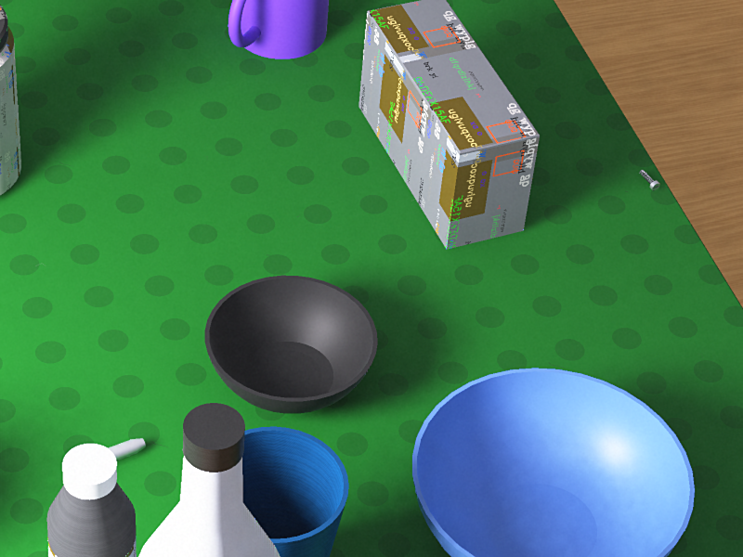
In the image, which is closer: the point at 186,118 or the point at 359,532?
the point at 359,532

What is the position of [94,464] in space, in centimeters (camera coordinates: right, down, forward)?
(-15.5, 10.4, 118.3)

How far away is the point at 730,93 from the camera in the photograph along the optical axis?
299.7 cm

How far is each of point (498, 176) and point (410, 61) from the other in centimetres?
11.2

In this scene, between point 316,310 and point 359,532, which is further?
point 316,310

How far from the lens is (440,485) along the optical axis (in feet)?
4.48

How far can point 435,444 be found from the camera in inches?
53.85

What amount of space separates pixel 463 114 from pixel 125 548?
456mm

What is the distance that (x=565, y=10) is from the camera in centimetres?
310.5

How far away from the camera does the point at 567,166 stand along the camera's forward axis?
1.63 metres

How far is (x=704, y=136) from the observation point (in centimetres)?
292.7

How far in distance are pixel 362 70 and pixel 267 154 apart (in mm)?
100

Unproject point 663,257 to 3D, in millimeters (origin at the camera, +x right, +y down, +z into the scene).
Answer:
(216, -15, 1564)

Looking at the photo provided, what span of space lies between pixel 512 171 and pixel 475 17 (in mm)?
270

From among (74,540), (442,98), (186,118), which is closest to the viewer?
(74,540)

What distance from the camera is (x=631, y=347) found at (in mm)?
1496

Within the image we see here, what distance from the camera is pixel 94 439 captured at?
4.595 ft
